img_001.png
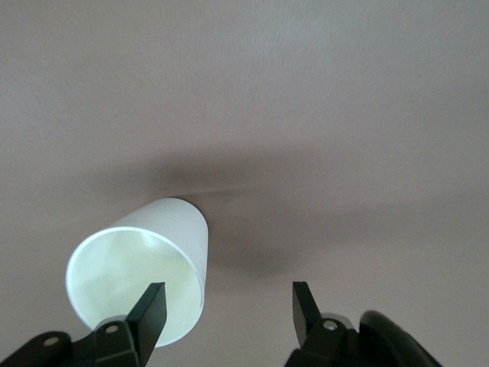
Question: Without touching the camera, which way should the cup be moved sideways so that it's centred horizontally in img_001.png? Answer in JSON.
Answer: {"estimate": "right"}

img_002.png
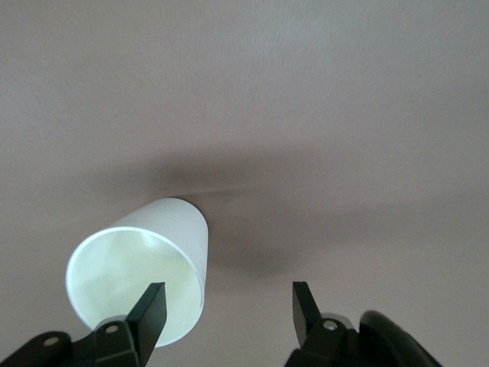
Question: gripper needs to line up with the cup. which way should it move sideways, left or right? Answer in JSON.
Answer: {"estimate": "left"}

